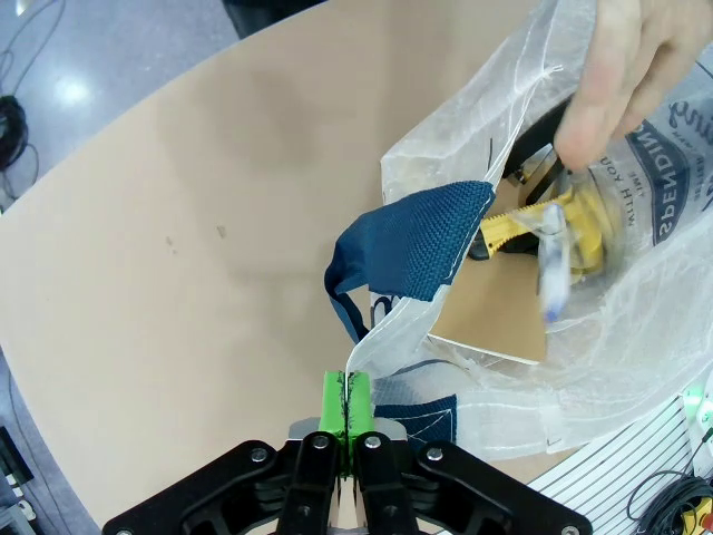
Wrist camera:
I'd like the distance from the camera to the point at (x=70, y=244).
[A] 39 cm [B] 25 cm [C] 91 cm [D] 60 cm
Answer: [A]
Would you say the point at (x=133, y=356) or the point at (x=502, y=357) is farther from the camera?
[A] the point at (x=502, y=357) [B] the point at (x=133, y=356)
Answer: [B]
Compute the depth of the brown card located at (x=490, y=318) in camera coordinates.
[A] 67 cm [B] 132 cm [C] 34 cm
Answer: [C]
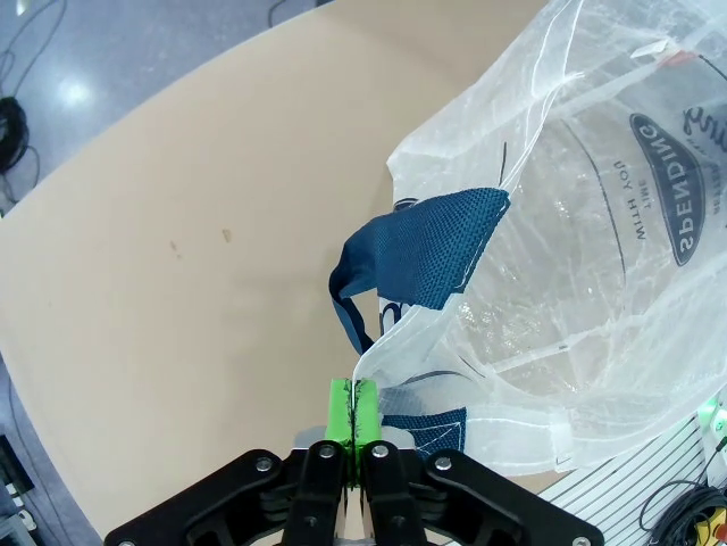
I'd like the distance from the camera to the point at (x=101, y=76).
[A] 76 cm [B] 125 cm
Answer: [B]
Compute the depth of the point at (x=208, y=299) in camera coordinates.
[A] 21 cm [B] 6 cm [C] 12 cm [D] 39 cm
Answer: [D]
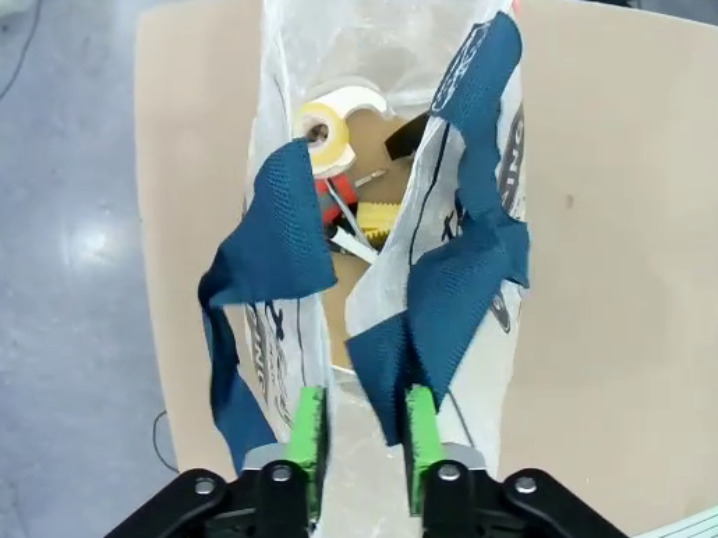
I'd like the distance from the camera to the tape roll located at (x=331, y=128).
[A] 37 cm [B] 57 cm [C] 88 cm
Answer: [A]
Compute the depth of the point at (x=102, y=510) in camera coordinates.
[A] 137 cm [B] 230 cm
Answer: [A]
